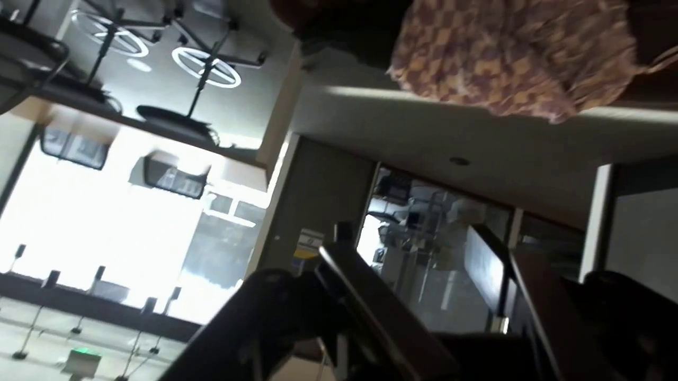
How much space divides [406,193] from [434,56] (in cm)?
460.1

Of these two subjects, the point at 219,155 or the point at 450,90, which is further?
the point at 219,155

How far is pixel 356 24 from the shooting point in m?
0.395

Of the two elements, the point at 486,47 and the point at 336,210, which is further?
the point at 336,210

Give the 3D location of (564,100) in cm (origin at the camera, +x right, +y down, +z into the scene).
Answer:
(21.3, -8.9, 37.2)

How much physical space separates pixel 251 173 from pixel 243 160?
0.165 m

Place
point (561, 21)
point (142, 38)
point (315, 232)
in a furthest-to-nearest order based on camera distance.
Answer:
point (315, 232) → point (142, 38) → point (561, 21)

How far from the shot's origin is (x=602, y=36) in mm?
349

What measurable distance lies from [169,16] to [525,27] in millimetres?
3200

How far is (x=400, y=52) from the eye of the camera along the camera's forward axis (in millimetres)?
404

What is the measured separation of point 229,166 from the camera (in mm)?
2326

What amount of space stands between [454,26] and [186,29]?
312.1 centimetres

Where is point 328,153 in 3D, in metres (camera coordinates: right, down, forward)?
(-0.152, -0.482, 4.790)

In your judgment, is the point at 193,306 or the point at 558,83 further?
the point at 193,306

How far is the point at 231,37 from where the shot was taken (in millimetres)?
2934

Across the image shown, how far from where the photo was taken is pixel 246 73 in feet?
10.932

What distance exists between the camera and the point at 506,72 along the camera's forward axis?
368mm

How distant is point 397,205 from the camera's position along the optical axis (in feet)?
16.207

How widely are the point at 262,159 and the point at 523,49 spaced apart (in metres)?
1.926

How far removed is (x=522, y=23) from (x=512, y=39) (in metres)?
0.021

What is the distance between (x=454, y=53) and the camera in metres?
0.385

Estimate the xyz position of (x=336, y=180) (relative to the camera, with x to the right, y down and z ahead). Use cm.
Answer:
(-6.1, -14.7, 476.3)

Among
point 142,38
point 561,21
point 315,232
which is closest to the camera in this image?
point 561,21
